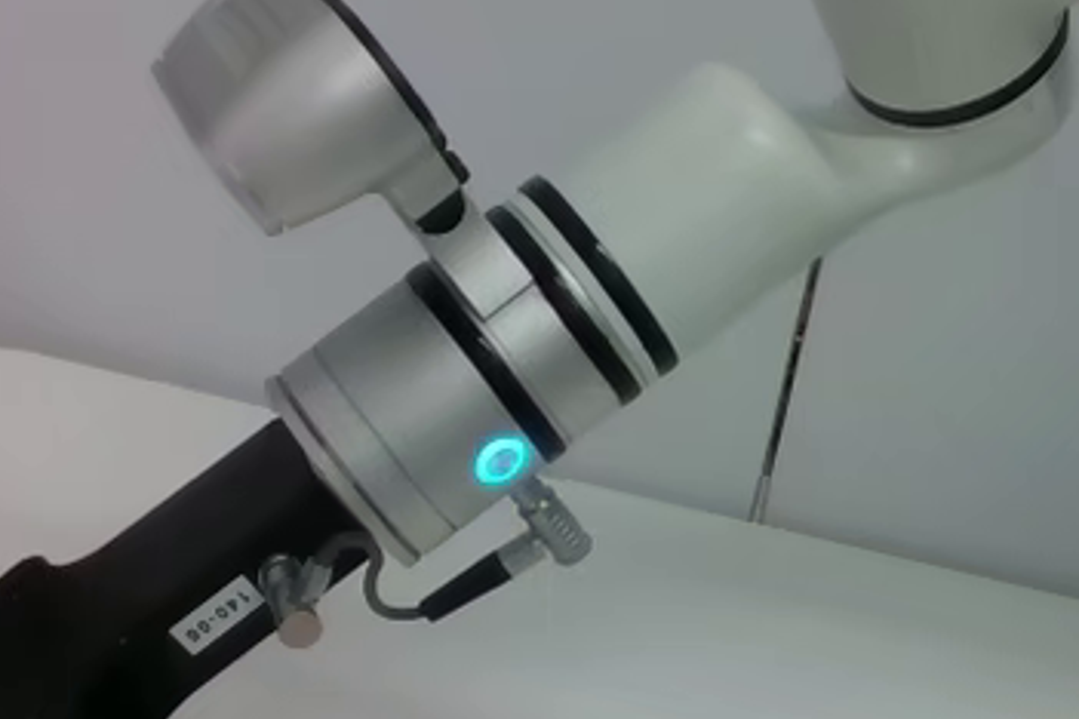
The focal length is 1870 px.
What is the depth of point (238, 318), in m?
0.829
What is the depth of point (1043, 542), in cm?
82.0
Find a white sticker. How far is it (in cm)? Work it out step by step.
Position in the image: (238, 600)
Edge pixels: (179, 644), (253, 589)
Size in the image = sqrt((253 - 179)^2 + (644 - 589)^2) = 92 px
Real size: about 2.0 cm
Depth = focal length * real size / size in the image = 1870 * 2.0 / 92 = 40.7 cm
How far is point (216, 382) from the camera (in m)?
0.839
